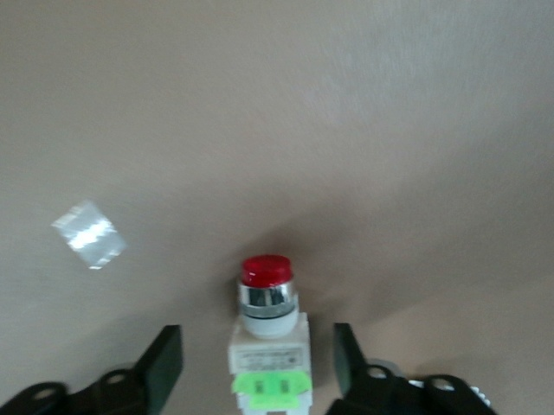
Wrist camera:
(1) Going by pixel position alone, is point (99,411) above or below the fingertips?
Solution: below
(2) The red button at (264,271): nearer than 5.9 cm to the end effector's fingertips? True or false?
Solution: true
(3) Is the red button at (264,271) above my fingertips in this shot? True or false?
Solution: true
